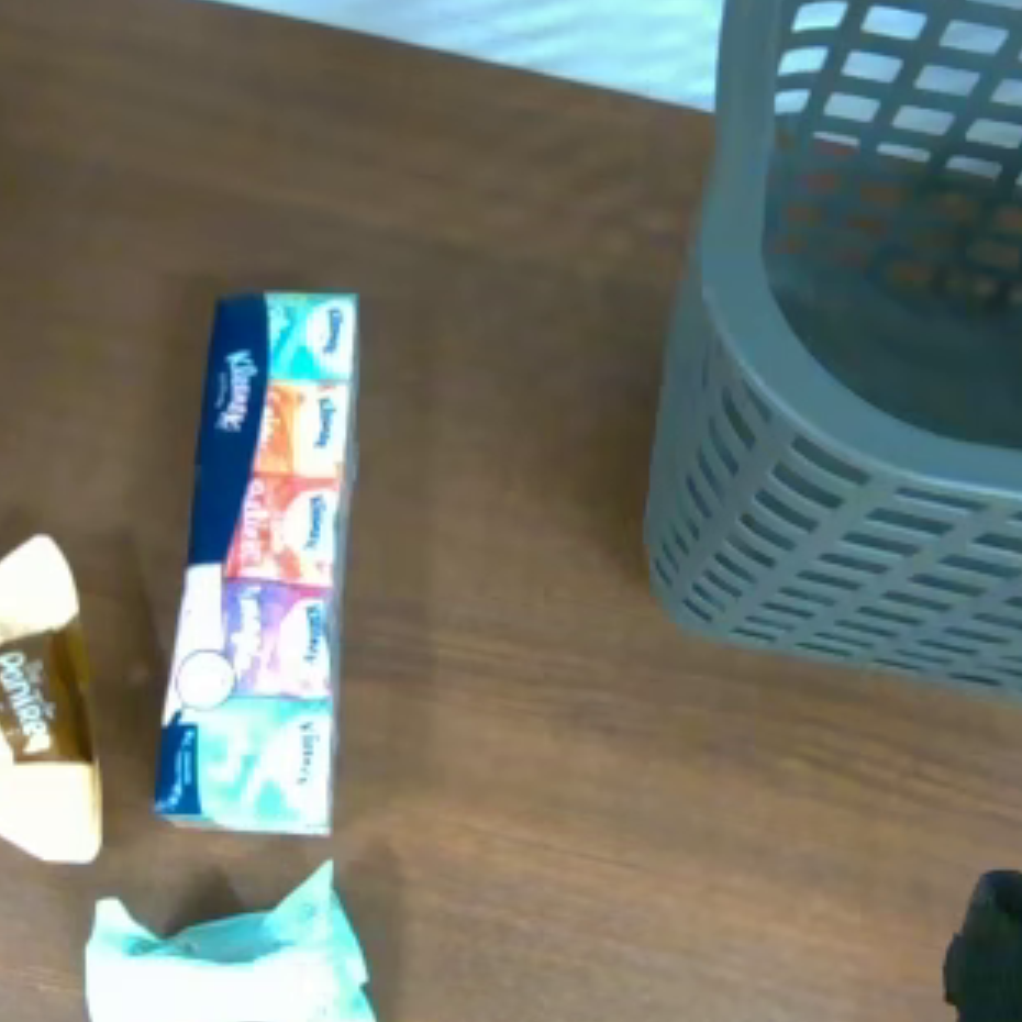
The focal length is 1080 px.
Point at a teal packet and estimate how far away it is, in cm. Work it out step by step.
Location: (265, 967)
Edge pixels: (86, 1004), (362, 959)
Size in pixels = sqrt((362 - 86)^2 + (1004 - 959)^2) = 280 px
True size: about 11.5 cm
Distance from the camera = focal length * true size / size in pixels = 1080 * 11.5 / 280 = 44.4 cm
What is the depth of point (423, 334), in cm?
61.3
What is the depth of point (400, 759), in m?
0.520
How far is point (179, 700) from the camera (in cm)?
46.6
